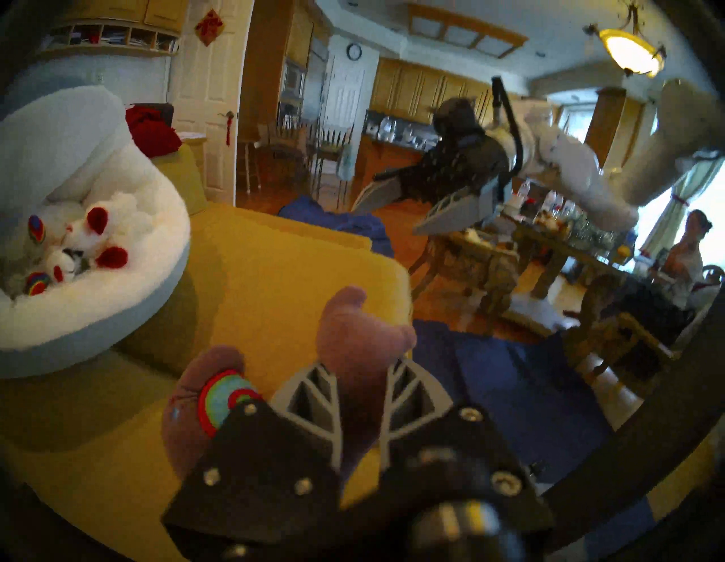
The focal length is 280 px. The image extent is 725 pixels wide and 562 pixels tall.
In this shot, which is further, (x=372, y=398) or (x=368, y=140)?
(x=368, y=140)

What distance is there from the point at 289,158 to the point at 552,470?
401.3 cm

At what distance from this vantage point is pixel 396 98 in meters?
4.642

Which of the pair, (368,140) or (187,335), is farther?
(368,140)

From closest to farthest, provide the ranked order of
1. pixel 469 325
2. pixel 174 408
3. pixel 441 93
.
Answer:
pixel 174 408
pixel 469 325
pixel 441 93

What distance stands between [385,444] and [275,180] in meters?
4.120

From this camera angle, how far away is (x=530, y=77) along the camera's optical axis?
4.273 meters

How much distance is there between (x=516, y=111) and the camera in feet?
1.064

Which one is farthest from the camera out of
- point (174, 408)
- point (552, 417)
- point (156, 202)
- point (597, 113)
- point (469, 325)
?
point (597, 113)

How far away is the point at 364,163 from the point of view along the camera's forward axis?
4.204 m

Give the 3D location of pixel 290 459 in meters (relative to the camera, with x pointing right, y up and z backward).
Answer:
(-0.017, -0.042, -0.061)

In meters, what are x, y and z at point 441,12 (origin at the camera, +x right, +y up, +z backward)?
(1.007, 3.389, -2.859)

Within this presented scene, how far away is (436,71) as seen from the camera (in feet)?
14.349

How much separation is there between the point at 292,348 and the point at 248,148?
11.029 feet

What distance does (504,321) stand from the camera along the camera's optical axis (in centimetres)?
192.6

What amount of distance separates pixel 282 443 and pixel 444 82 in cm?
581.0

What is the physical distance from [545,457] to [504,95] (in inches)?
51.62

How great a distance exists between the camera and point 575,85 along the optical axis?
10.657 ft

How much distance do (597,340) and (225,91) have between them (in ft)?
10.266

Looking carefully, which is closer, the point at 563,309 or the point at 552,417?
the point at 552,417

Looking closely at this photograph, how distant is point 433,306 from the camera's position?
1946 mm

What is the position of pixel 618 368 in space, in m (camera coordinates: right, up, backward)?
(1.229, -0.424, -1.099)

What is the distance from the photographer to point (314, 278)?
0.606m
